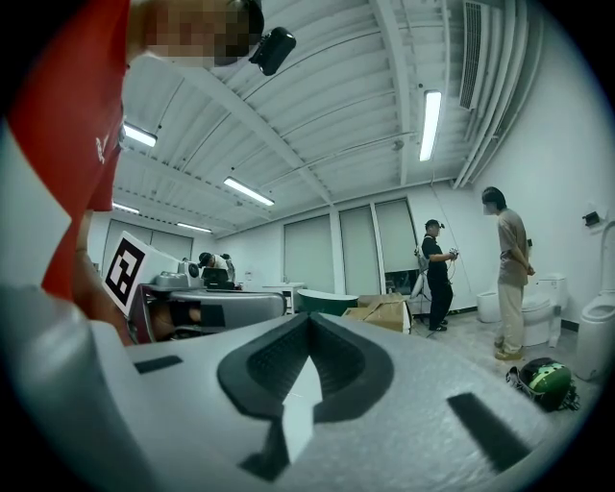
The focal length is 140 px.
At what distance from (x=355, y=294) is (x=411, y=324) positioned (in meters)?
1.822

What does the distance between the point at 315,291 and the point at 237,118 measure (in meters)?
3.306

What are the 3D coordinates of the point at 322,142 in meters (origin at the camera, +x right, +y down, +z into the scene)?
(0.199, -1.535, 1.974)

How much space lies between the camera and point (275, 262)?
423.3 centimetres

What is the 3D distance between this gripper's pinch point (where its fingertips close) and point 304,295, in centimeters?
294.6

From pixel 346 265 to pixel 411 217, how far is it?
5.920ft

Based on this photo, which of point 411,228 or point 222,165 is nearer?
point 222,165

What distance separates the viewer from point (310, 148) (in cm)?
208.5

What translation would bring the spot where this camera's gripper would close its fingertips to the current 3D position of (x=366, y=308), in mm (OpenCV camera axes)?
(807, 879, 1749)

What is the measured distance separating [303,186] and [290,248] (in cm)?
180.1

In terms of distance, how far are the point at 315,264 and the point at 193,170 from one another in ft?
11.298

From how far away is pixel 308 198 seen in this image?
361.8 cm

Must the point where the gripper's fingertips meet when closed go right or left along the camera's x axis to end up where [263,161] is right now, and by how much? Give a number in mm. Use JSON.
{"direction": "left", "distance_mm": 797}

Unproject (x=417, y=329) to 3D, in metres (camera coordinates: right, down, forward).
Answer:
(1.723, 1.384, 1.797)

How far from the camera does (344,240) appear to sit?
343.3 cm

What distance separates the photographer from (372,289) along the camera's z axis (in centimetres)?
290.5

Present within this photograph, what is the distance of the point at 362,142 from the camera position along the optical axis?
1.935 meters

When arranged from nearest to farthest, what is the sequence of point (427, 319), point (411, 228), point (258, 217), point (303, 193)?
point (427, 319) < point (411, 228) < point (303, 193) < point (258, 217)

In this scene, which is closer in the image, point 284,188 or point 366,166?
point 366,166

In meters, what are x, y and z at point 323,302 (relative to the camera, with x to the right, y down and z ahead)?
(0.260, 1.120, 2.598)

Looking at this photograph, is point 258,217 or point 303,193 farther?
point 258,217

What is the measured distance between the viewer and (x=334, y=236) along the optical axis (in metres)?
3.480

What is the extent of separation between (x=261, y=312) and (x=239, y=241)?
5.797m

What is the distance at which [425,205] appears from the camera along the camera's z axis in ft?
8.422

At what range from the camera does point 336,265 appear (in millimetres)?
3308

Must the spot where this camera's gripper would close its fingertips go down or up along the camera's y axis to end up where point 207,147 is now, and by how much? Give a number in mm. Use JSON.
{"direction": "up", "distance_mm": 1568}

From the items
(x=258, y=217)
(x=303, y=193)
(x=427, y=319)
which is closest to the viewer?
(x=427, y=319)
